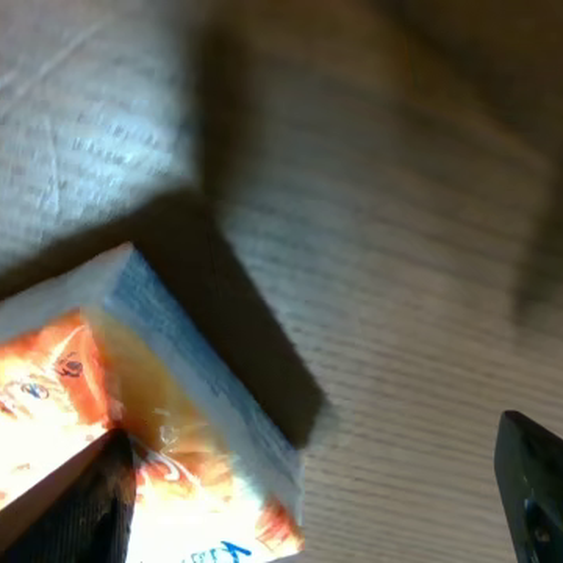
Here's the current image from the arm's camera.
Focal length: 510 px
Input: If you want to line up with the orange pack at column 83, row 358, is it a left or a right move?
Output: left
